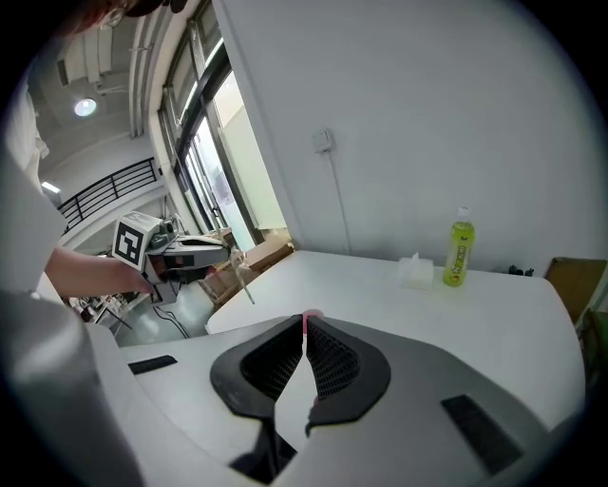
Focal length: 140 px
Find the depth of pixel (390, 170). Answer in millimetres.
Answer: About 444mm.
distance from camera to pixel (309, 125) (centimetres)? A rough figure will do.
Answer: Somewhere near 51cm.
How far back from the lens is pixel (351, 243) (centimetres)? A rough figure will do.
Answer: I'd estimate 69cm.
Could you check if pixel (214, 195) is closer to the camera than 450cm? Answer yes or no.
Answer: Yes.
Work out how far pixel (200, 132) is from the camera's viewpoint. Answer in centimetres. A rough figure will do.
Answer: It's roughly 142cm from the lens.
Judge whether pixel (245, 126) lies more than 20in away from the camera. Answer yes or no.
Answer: Yes.
